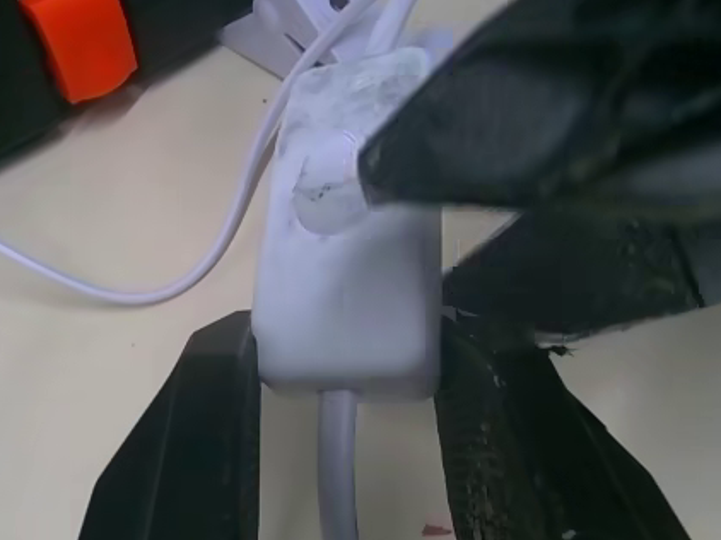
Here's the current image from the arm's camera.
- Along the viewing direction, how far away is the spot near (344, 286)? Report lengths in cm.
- 8.8 centimetres
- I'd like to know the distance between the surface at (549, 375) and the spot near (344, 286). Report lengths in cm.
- 2.7 centimetres
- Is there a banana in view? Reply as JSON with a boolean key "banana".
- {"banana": false}
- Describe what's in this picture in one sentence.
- Black gripper fingers are around a scuffed white rectangular device with a cord coming out of it, over a pale surface, with a black and orange object in the top left corner.
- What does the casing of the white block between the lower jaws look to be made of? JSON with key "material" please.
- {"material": "plastic"}
